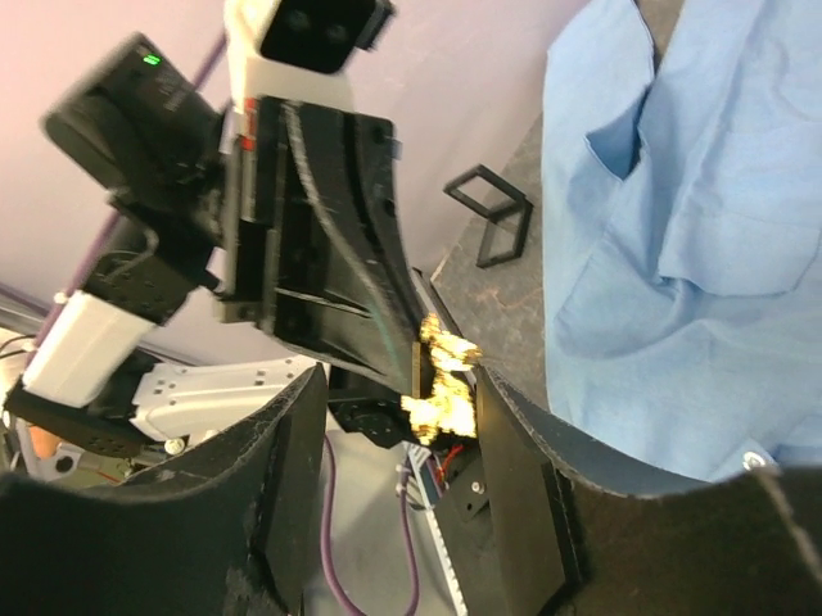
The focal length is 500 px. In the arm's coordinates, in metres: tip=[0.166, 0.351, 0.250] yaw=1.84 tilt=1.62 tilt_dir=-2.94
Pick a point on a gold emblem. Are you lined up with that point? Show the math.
Gold emblem: pixel (439, 377)
Going straight down, the gripper lands at: (785, 542)
Gap right in the picture ≈ -0.011 m
Gap up in the picture ≈ 0.017 m
Picture right, in the arm's axes = (cos(yaw), sin(yaw)) = (cos(1.84), sin(1.84)) = (-0.266, 0.964)
Picture up, in the arm's axes = (-sin(yaw), cos(yaw)) = (-0.964, -0.266)
Move = gap right × picture right + gap up × picture up = -0.011 × (-0.266, 0.964) + 0.017 × (-0.964, -0.266) = (-0.013, -0.015) m
Target = tip + move = (0.166, 0.351) + (-0.013, -0.015) = (0.153, 0.336) m
Length of the move = √((-0.013)² + (-0.015)²) = 0.01985 m
Lined up (within 0.02 m)? 0.01985 < 0.02, so yes
